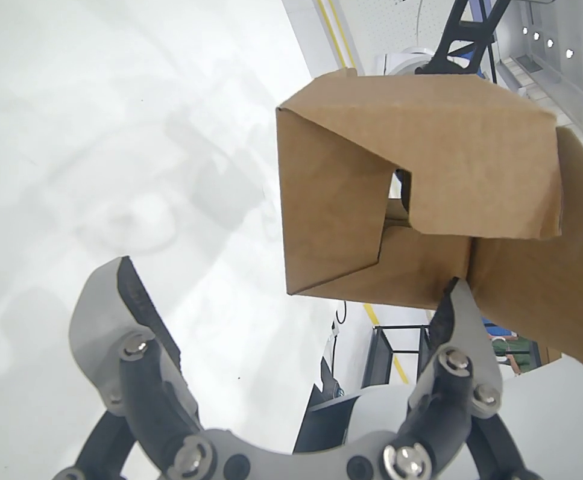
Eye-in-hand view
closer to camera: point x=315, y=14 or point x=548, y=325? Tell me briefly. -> Pretty sure it's point x=548, y=325.
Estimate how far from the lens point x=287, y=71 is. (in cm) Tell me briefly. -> Depth: 55.9 centimetres.
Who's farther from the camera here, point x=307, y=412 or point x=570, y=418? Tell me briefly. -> That would be point x=307, y=412.
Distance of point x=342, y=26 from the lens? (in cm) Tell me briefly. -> 265.4 centimetres, roughly.
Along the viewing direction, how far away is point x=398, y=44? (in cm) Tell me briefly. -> Its depth is about 256.2 centimetres.
